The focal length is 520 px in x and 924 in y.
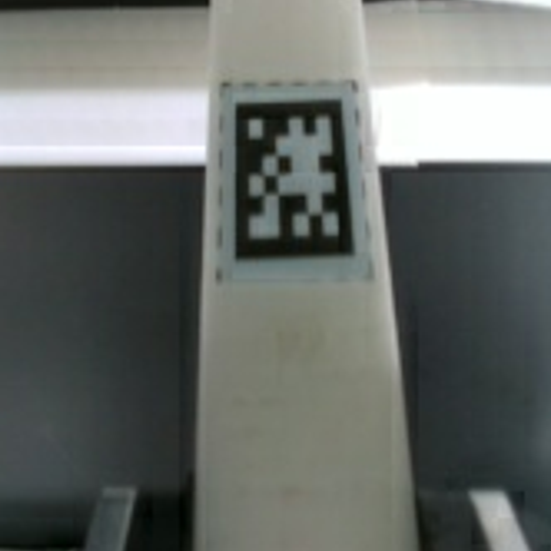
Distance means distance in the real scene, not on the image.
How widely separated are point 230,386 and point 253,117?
1.09 inches

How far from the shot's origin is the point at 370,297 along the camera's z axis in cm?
8.2

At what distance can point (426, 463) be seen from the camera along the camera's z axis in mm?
351

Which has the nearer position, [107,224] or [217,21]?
[217,21]

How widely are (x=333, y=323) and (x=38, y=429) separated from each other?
324mm

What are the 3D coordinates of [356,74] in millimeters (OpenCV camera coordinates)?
(14, -20, 93)

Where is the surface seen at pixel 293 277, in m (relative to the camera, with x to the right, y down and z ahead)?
(0.003, 0.000, 0.082)

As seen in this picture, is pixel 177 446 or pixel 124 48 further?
pixel 177 446

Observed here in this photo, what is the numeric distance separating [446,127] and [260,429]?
0.452 ft

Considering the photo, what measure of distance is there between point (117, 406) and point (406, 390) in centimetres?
18.1

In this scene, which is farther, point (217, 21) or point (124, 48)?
point (124, 48)

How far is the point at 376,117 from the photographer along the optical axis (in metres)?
0.190

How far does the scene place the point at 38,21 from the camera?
0.205 metres

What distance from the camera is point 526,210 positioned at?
0.252 m

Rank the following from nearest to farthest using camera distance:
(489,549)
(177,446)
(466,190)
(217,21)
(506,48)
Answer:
(489,549) < (217,21) < (506,48) < (466,190) < (177,446)

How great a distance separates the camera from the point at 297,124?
0.294 ft

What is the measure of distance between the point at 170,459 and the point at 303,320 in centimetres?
30.1

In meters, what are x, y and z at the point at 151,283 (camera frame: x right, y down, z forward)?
(-0.068, 0.003, 0.285)

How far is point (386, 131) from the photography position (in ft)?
0.630

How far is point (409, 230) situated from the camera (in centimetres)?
25.9

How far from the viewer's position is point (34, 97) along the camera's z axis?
191mm

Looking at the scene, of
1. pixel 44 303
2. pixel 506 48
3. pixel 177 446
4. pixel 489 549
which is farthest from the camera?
pixel 177 446

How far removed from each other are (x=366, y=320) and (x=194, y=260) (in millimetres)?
203
